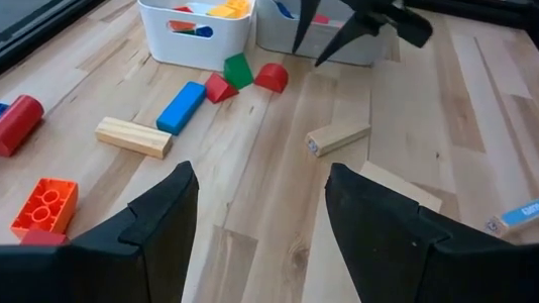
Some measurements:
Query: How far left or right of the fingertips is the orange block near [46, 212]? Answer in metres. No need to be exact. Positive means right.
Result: -0.16
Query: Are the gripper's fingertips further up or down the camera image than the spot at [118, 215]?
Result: up
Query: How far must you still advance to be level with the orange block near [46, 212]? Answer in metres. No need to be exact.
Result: 0.13
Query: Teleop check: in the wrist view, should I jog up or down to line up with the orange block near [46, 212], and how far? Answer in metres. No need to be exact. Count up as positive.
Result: -0.10
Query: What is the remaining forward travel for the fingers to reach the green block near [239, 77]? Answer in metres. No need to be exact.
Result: 0.32
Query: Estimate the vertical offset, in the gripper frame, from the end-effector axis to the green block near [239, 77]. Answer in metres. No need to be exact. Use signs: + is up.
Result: -0.03
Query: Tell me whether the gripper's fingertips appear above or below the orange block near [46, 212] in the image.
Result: above
